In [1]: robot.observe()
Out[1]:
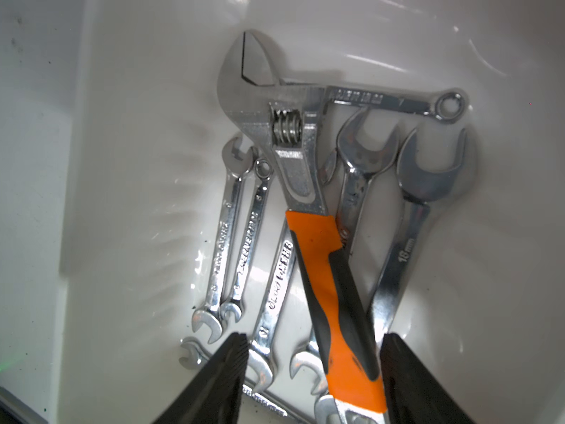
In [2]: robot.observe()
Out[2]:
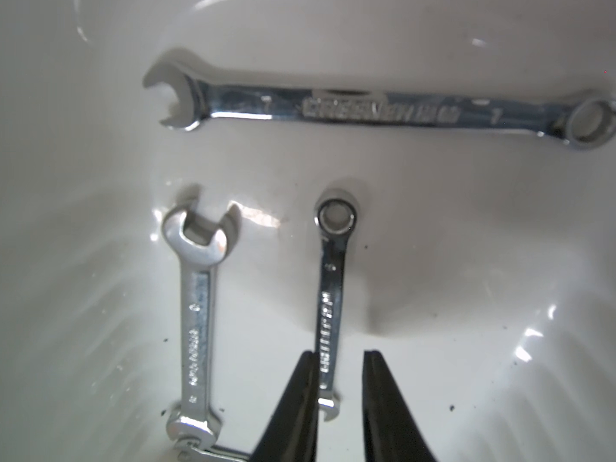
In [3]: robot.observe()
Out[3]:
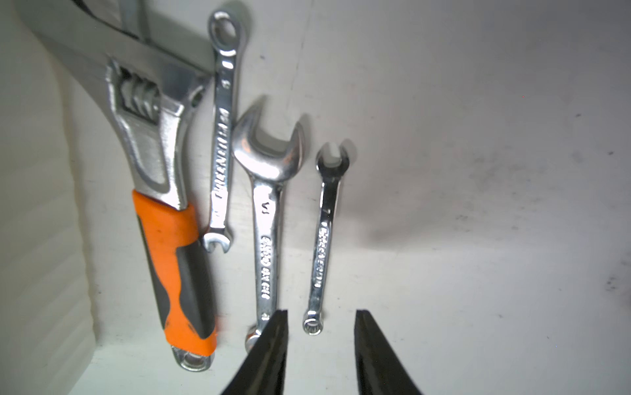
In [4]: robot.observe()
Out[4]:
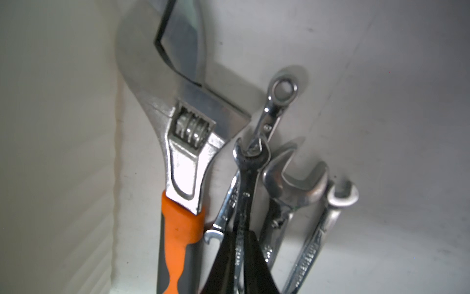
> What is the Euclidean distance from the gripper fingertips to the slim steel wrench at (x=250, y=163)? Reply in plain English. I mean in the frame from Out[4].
About 4.8 cm from the slim steel wrench at (x=250, y=163).
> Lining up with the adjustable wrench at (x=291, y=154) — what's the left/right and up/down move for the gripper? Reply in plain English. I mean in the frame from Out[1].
Approximately 0.8 cm left and 6.1 cm up.
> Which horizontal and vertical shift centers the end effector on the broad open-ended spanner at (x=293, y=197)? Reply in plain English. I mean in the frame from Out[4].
Translate 2.7 cm right and 3.4 cm up.
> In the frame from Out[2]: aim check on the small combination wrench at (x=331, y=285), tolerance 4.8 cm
Yes.
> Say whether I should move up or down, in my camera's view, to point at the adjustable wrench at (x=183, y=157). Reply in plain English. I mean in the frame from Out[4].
I'd say up.
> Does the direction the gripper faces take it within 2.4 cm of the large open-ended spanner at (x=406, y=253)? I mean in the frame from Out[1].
No.
